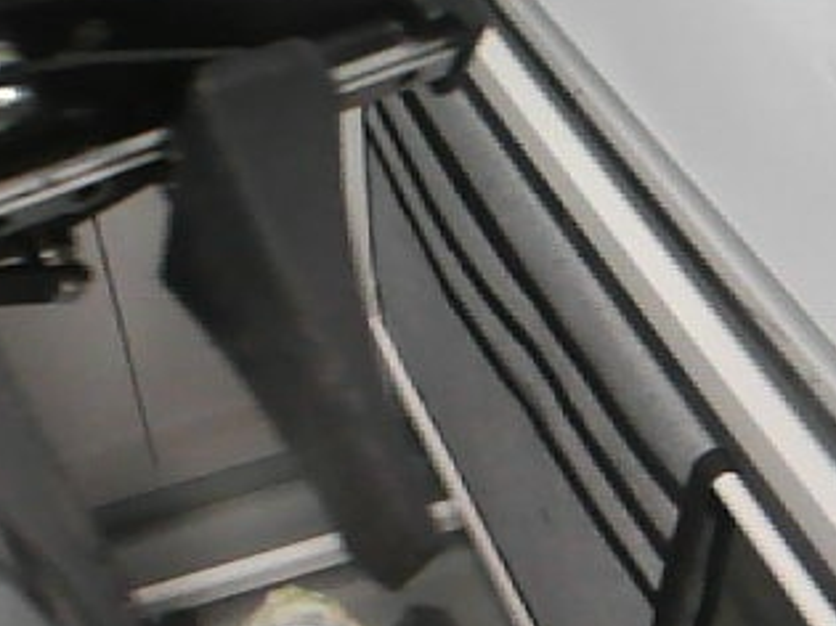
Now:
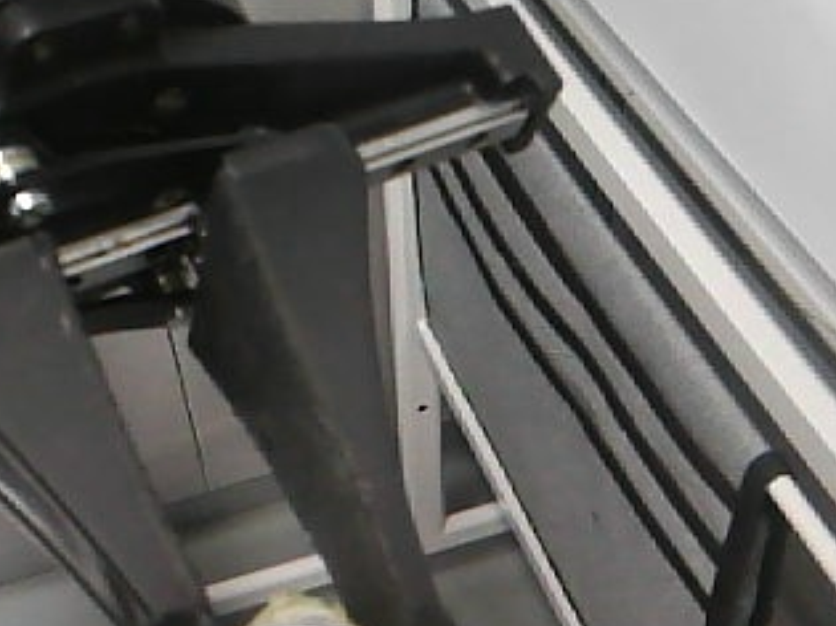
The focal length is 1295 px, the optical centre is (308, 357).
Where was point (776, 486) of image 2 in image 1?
[721, 483]
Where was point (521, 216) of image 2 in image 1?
[474, 215]
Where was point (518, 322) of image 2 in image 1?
[471, 320]
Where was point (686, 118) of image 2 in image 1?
[636, 118]
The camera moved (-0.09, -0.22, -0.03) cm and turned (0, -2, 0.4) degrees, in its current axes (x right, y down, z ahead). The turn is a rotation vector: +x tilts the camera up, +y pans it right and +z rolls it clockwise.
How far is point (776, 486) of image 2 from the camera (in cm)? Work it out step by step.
In image 1: (721, 483)
Lens distortion: small
With the camera's turn undone = (721, 483) rotated by (0, 2, -0.4) degrees = (772, 481)
Parallax in y = 481 - 486 = -5 px, too small to triangulate
Depth ≈ 49.9 cm
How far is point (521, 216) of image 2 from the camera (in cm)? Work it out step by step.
In image 1: (474, 215)
Lens distortion: small
With the camera's turn undone = (474, 215) rotated by (0, 2, -0.4) degrees = (519, 213)
Parallax in y = 213 - 216 = -3 px, too small to triangulate
Depth ≈ 68.7 cm
